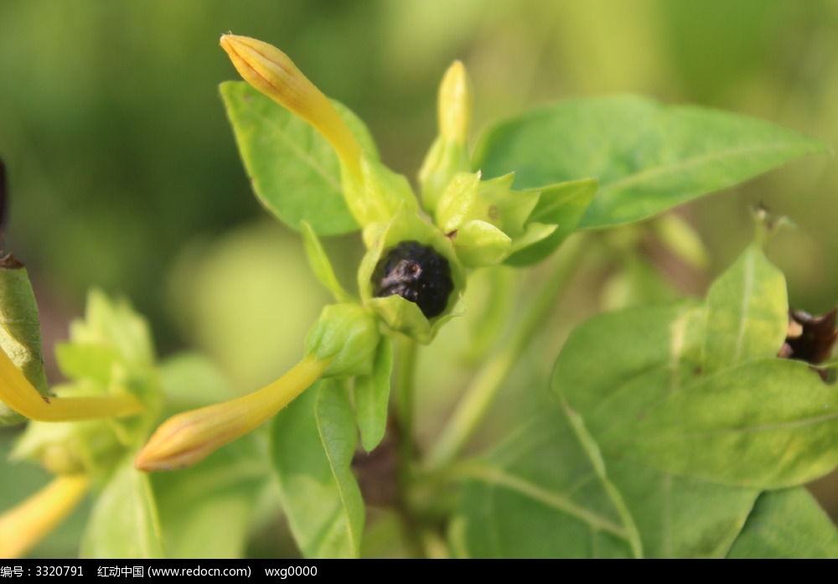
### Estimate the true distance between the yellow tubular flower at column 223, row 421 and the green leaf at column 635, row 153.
Estimated: 4.7 centimeters.

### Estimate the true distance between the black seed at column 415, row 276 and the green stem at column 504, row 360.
Estimated: 3.8 centimeters.

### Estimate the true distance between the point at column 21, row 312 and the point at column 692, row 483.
Estimated: 5.7 centimeters.

